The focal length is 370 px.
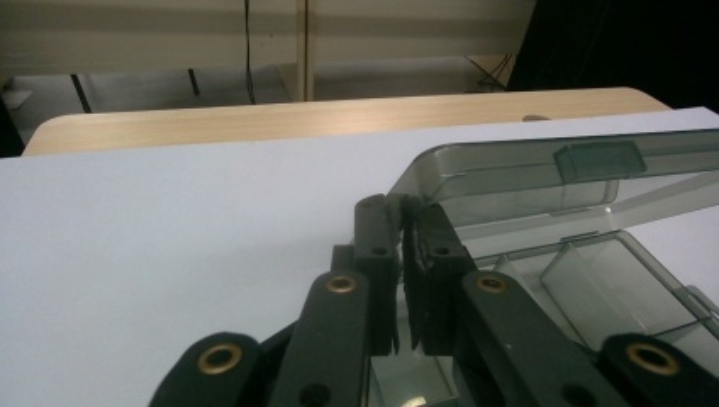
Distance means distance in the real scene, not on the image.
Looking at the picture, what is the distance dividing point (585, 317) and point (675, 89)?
1235 mm

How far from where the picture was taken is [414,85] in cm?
188.7

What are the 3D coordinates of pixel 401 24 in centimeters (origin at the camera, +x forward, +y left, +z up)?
(143.6, -16.1, 70.2)

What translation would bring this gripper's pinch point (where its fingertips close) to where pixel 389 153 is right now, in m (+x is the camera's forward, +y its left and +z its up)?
(0.230, -0.018, 0.054)

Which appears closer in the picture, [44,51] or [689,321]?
[689,321]

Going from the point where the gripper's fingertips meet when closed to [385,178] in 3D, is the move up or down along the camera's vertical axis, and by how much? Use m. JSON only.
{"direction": "up", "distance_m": 0.029}

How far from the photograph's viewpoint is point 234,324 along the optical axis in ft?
0.691

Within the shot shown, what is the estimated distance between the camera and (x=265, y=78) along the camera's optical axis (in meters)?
1.798

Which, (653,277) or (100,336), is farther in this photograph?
(653,277)

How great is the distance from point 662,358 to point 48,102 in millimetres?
2008

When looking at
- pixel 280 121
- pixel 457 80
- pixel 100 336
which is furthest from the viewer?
pixel 457 80

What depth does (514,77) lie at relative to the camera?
1.386m

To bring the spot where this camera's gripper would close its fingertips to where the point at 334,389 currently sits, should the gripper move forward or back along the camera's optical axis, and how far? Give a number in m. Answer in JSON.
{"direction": "back", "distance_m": 0.065}

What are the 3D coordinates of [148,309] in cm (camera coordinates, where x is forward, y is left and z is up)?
(21.2, 12.3, -6.1)

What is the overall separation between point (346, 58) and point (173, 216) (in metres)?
1.349

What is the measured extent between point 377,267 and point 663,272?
23.2 cm

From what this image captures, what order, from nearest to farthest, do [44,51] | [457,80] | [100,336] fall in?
[100,336]
[44,51]
[457,80]

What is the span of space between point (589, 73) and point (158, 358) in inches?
61.06

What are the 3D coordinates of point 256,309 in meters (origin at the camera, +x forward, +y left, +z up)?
(0.219, 0.061, -0.063)

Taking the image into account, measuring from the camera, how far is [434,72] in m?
2.023

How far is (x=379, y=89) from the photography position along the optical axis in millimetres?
1820

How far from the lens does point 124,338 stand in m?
0.199

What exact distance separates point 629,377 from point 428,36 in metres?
1.637

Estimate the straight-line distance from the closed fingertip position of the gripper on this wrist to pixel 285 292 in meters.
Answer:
0.137

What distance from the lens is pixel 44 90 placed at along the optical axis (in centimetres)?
154.9

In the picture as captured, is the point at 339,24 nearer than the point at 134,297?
No

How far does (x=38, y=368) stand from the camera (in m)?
0.185
